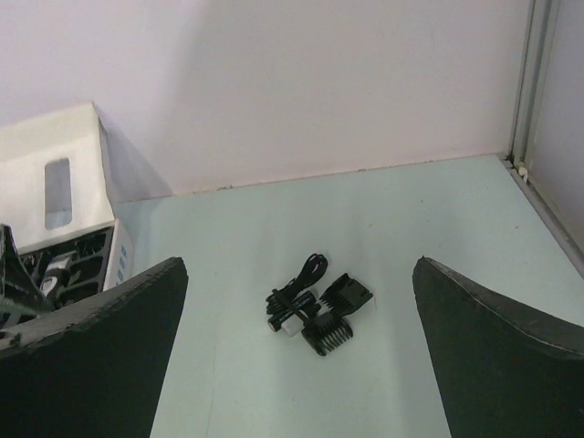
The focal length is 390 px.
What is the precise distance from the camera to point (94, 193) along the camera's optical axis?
2.263ft

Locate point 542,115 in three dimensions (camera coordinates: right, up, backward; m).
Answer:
(0.407, 0.168, -0.625)

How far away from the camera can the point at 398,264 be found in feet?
1.73

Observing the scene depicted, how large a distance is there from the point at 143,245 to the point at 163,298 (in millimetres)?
596

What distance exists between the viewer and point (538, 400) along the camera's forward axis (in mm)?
71

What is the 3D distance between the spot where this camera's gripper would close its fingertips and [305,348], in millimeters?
332

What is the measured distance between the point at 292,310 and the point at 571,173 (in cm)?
44.5

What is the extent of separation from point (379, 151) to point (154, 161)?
43.7 cm

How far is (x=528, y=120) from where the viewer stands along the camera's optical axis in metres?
0.66

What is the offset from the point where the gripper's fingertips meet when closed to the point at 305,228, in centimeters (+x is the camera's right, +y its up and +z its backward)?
(1.8, 0.3, -47.9)

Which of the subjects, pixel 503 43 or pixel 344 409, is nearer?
pixel 344 409

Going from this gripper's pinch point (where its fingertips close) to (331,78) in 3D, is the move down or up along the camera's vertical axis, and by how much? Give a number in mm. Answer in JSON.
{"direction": "up", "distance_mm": 253}

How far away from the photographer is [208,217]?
2.331 feet

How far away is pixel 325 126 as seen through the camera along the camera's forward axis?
709 millimetres

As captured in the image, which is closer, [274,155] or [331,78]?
[331,78]

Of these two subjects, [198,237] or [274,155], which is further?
[274,155]

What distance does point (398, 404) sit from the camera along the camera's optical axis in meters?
0.38

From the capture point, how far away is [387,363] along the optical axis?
1.371 feet

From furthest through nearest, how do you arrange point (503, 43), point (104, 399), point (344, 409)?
point (503, 43), point (344, 409), point (104, 399)

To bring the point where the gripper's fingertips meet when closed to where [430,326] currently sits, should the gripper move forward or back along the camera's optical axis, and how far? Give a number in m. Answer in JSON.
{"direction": "back", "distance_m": 0.019}

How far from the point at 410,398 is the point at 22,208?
71.6cm

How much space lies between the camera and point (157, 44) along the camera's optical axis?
648mm

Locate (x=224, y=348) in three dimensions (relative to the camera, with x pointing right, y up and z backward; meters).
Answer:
(-0.081, -0.157, -0.477)

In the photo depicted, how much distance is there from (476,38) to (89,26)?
24.34 inches

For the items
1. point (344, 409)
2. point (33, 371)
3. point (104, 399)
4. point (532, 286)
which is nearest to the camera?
point (33, 371)

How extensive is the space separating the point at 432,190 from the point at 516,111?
8.21 inches

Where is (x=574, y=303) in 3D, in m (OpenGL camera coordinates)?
(0.315, -0.094, -0.426)
